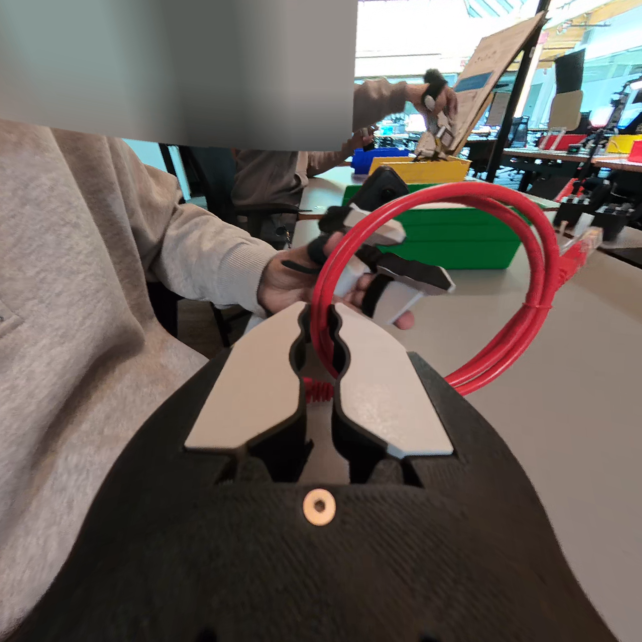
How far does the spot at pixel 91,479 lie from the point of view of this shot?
17.2 cm
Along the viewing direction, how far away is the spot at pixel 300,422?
7.5 cm
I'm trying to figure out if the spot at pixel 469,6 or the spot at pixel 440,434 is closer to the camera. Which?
the spot at pixel 440,434
